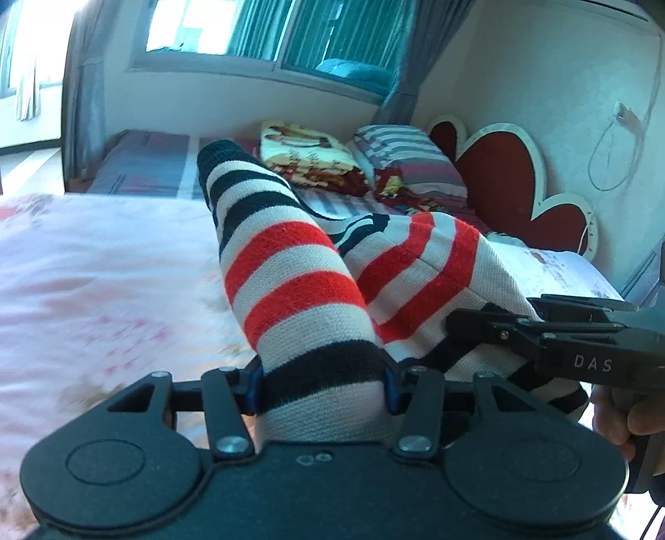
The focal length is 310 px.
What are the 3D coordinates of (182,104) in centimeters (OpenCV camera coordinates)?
(-79.2, -99.9, 136.4)

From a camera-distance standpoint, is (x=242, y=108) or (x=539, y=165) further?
(x=242, y=108)

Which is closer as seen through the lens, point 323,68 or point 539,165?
point 539,165

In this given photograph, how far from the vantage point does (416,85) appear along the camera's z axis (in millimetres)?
1665

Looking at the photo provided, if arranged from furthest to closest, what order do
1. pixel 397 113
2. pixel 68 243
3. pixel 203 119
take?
pixel 397 113, pixel 203 119, pixel 68 243

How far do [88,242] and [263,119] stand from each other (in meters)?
1.574

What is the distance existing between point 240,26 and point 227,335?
1940 mm

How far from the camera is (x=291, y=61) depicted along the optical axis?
152.3 cm

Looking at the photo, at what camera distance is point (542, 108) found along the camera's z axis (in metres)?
1.192

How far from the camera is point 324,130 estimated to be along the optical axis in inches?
69.17

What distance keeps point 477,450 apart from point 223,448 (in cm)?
5.8

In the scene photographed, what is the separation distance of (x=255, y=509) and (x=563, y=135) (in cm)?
184.7

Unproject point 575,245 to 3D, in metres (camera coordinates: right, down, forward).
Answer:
(1.177, -0.184, 1.093)

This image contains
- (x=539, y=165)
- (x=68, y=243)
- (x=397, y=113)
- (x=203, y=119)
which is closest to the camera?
(x=68, y=243)

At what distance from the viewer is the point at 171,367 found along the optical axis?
9.48 inches

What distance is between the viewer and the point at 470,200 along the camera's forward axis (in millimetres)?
1677

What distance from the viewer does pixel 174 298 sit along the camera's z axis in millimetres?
297

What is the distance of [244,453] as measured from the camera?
0.196ft

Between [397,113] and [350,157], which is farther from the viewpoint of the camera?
[397,113]

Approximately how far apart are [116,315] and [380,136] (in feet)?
5.530

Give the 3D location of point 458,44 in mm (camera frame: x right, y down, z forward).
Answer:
(930, -1681, 1513)

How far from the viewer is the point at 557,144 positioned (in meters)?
1.157

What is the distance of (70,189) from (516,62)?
2.723 m
